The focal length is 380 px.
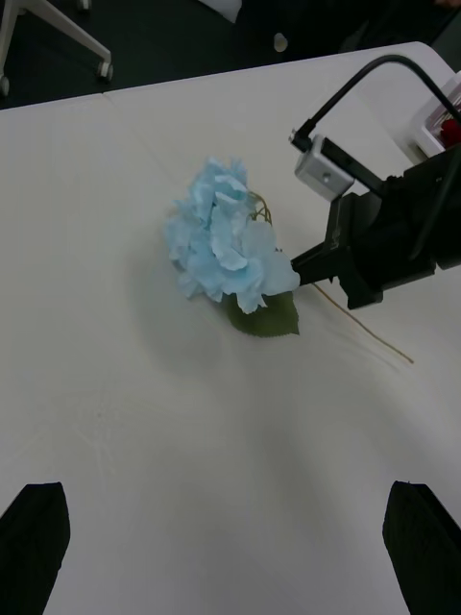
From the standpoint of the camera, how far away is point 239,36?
1.94m

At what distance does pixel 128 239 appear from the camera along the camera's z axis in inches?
14.35

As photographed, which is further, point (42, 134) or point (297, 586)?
point (42, 134)

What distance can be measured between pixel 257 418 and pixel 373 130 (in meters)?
0.54

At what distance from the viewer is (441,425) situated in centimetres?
42.0

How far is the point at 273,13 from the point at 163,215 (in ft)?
7.37

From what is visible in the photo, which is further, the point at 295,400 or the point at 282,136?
the point at 282,136

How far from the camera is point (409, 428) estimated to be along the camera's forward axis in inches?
15.78

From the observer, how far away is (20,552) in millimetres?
80

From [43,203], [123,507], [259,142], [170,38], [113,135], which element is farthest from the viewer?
[170,38]

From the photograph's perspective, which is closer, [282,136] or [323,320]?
[323,320]

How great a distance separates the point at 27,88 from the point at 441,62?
127.4 centimetres

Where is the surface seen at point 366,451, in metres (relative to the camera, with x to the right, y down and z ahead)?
(0.136, 0.141, 0.368)

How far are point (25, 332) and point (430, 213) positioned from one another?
31.2cm

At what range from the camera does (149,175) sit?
1.336ft

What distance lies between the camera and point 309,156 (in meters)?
0.28

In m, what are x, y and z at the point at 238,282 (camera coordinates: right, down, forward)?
(0.008, -0.021, 0.313)

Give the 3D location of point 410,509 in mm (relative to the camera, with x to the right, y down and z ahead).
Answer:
(46, 51, 94)

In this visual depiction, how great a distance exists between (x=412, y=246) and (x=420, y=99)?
658 mm

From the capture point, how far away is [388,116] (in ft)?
2.21

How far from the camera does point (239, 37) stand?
6.351ft

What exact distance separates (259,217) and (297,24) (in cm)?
214.0

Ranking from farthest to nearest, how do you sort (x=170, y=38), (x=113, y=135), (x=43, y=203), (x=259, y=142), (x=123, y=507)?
(x=170, y=38) > (x=259, y=142) > (x=113, y=135) > (x=43, y=203) > (x=123, y=507)
